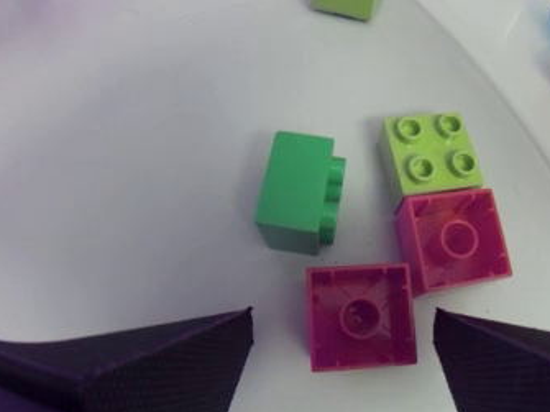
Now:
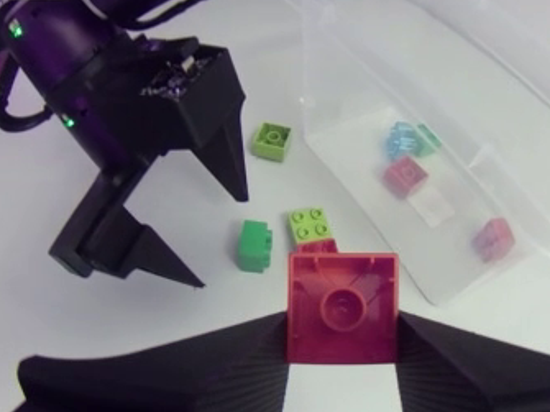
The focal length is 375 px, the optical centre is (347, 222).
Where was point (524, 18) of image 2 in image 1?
out of view
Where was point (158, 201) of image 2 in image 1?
[126, 97]
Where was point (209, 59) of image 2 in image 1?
out of view
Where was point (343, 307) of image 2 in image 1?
moved
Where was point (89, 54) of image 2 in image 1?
out of view
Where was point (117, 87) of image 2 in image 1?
out of view
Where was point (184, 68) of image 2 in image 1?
out of view
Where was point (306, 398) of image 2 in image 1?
out of view
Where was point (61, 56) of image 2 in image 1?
out of view
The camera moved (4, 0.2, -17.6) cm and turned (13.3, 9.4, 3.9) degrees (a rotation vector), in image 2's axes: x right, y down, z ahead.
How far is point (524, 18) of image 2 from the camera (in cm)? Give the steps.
Same point in image 1: out of view, so can't triangulate
Estimated depth ≈ 50.8 cm
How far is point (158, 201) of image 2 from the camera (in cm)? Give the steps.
Same point in image 1: (126, 97)
Lens distortion: too large to triangulate
Estimated depth ≈ 32.1 cm
